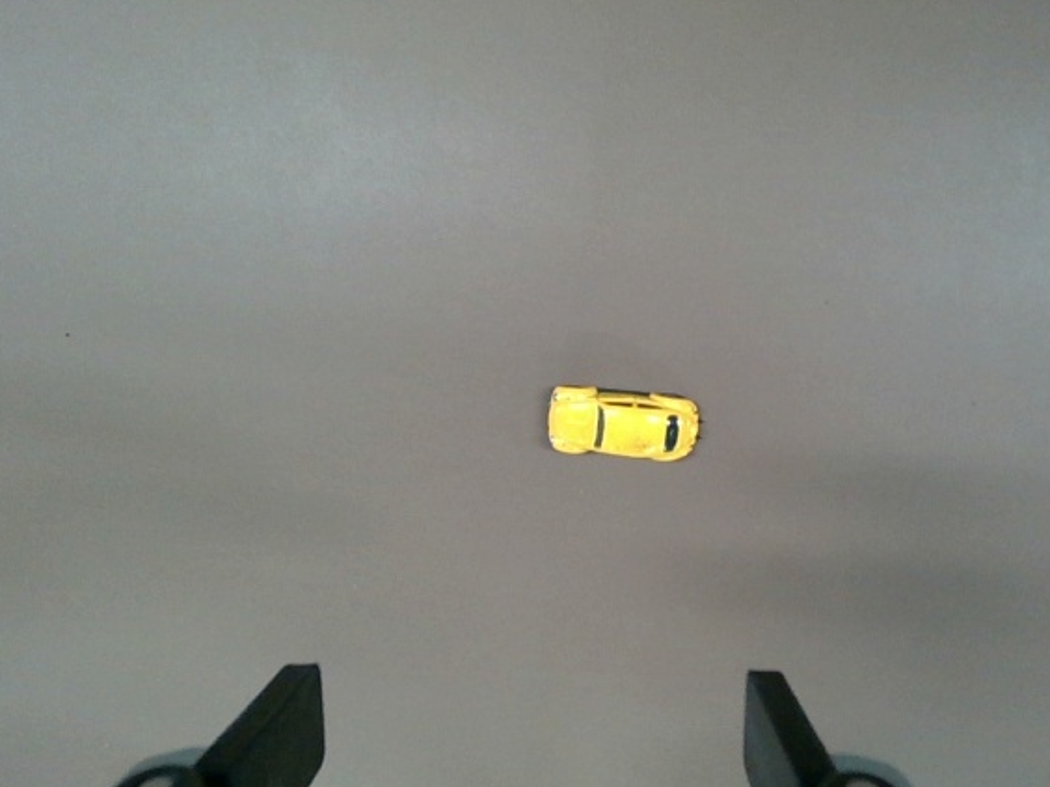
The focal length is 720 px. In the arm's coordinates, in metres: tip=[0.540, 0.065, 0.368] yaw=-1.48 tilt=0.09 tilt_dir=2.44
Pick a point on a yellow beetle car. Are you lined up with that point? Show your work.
Yellow beetle car: at (609, 421)
Spot straight below the gripper: (597, 422)
Error right in the image: about 0.008 m
Error up in the image: about 0.001 m
Image right, in the arm's axes = (cos(yaw), sin(yaw)) = (cos(-1.48), sin(-1.48)) = (0.091, -0.996)
Image up, in the arm's axes = (-sin(yaw), cos(yaw)) = (0.996, 0.091)
Move = error right * image right + error up * image up = 0.008 * (0.091, -0.996) + 0.001 * (0.996, 0.091) = (0.002, -0.008) m
New position = tip + move = (0.540, 0.065) + (0.002, -0.008) = (0.542, 0.057) m
Length of the move = sqrt(0.002^2 + (-0.008)^2) = 0.008 m
Lined up (within 0.02 m)? 0.008 < 0.02, so yes
